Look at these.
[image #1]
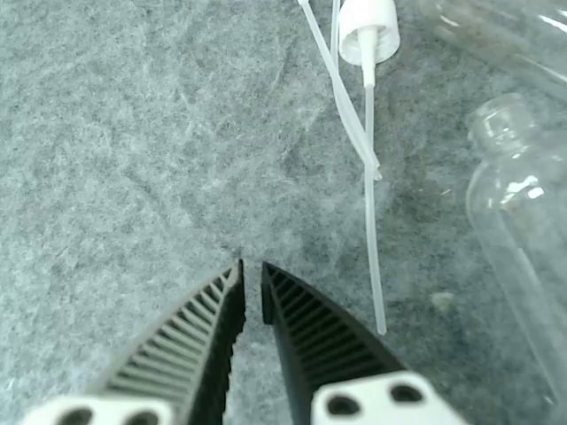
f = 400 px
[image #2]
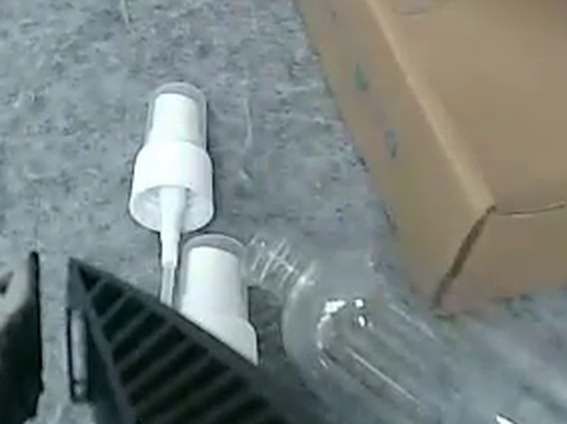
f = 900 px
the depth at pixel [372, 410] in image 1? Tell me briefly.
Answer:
It's roughly 70 millimeters from the lens.
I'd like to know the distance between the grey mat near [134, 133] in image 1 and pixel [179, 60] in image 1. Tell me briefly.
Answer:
About 36 millimeters, straight-line.
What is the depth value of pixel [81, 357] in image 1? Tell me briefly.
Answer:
Roughly 156 millimeters from the viewpoint.
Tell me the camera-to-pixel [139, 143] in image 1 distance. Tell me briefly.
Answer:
It's about 165 millimeters away.
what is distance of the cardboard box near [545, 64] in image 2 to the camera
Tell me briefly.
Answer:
I'd say 267 millimeters.
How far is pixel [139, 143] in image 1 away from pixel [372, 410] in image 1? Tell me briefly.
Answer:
Estimated: 136 millimeters.
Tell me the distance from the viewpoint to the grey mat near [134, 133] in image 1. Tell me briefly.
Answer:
Around 166 millimeters.
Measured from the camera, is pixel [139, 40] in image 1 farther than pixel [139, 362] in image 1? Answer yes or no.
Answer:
Yes
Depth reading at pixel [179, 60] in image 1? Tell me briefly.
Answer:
That's 167 millimeters.
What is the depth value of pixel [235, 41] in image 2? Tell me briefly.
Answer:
Roughly 258 millimeters from the viewpoint.
